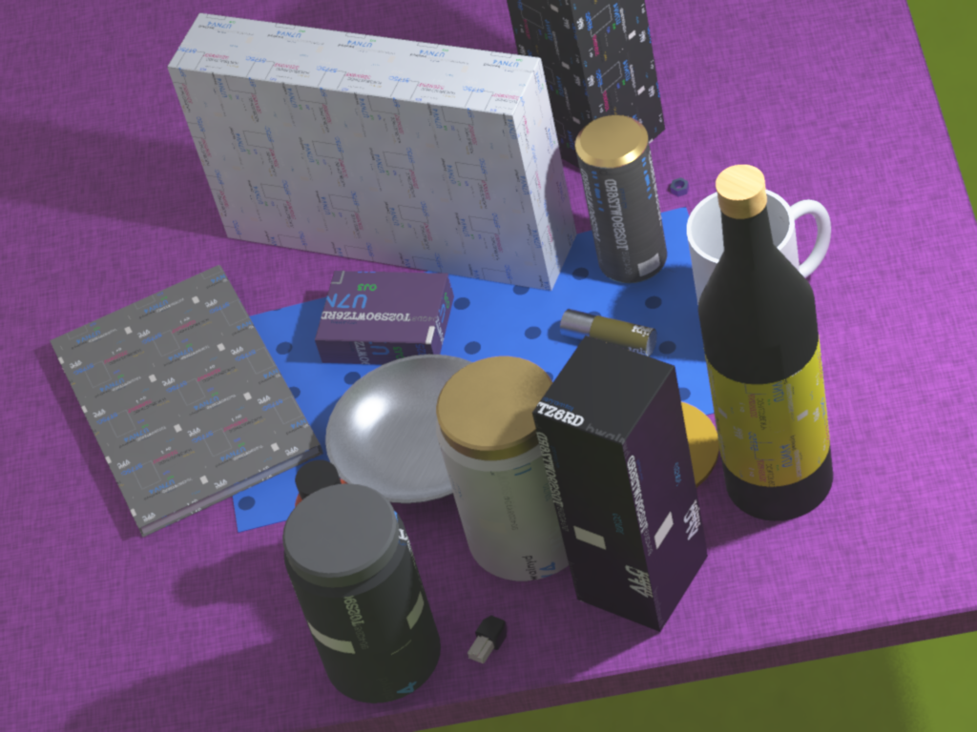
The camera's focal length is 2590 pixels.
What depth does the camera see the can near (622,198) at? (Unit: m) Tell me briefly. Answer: The camera is 1.89m from the can near (622,198).
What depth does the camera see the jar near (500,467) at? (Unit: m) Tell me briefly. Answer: The camera is 1.70m from the jar near (500,467).
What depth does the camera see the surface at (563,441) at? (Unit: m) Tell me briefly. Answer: The camera is 1.63m from the surface at (563,441).
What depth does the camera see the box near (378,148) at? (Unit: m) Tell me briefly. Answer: The camera is 1.91m from the box near (378,148).
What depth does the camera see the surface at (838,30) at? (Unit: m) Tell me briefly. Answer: The camera is 2.10m from the surface at (838,30).
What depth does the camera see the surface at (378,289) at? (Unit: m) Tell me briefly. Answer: The camera is 1.96m from the surface at (378,289).
